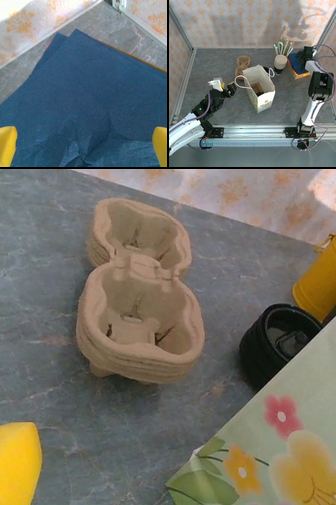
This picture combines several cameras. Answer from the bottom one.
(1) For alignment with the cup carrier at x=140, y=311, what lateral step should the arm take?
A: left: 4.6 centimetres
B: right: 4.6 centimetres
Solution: A
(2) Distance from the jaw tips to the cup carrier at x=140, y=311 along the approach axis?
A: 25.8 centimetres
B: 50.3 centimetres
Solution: A
